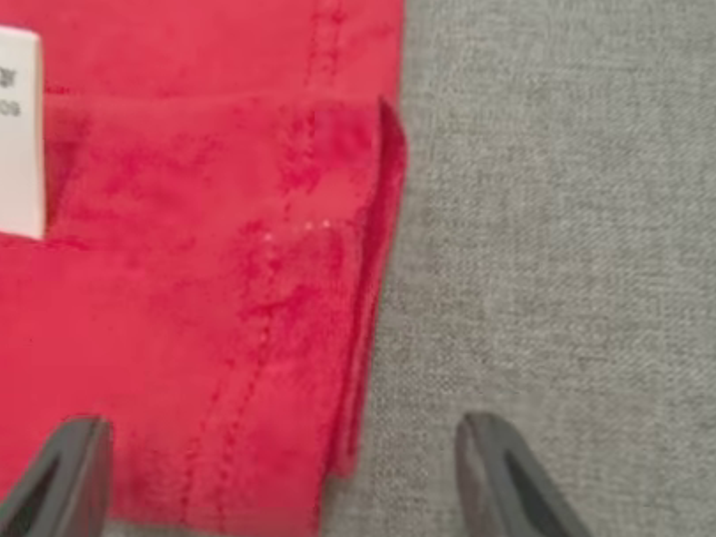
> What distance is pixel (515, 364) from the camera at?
about 13.1 centimeters
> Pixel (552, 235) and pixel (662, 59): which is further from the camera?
pixel (662, 59)
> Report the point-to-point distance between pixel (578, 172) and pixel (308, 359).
about 6.2 centimeters
